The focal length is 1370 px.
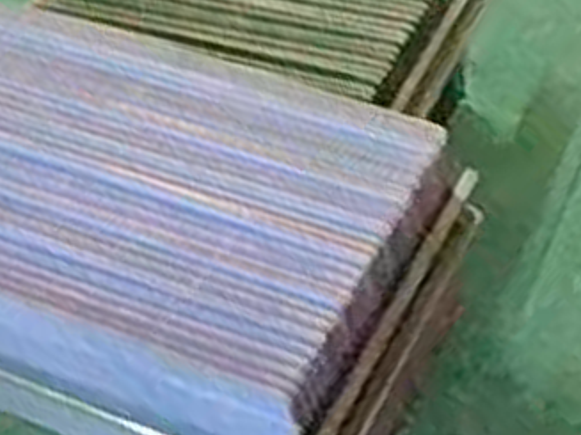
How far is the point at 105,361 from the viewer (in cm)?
154.7

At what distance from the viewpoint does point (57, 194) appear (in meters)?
1.565

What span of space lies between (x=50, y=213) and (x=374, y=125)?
1.220 ft

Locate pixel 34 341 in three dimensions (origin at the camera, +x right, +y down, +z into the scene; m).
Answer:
(-0.277, 0.135, 1.573)

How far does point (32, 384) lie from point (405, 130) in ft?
1.635

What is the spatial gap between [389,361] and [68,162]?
16.78 inches

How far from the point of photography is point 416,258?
1.467m

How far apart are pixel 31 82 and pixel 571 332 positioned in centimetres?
71.7

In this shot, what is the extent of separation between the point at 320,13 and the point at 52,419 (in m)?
0.599

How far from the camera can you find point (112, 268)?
1.542m

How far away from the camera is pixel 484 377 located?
68.19 inches

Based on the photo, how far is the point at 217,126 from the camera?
1.546 m

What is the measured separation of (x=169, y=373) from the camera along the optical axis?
60.04 inches

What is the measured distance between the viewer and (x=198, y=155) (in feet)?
5.036

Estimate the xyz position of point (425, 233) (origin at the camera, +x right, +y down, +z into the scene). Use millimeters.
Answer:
(148, 18, 1503)

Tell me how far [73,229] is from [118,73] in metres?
0.188

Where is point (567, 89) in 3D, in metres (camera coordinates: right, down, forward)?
(0.403, -0.186, 1.967)

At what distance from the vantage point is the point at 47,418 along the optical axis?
5.174 feet
